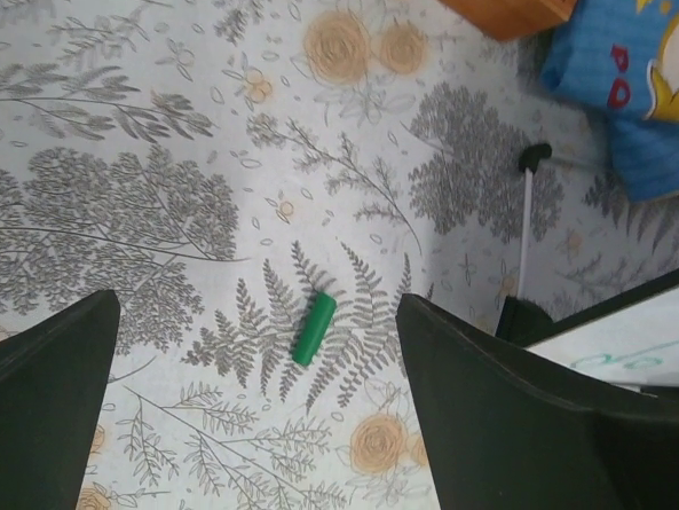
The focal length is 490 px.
Prompt: Would cropping away the right half of this picture keep the part of the whiteboard @ (673, 340) in view?
Response: no

Prompt: Is it false that the whiteboard @ (673, 340) sits right of the photo's centre?
Response: no

